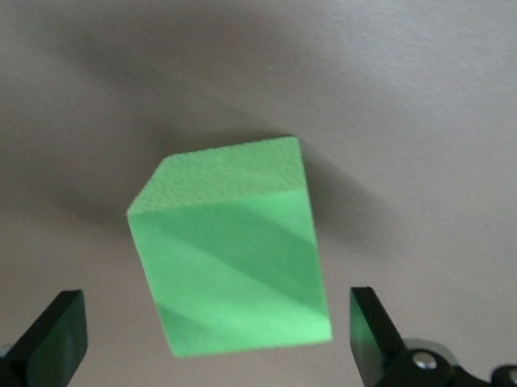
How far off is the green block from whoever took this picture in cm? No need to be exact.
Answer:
14cm
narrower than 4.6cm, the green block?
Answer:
No
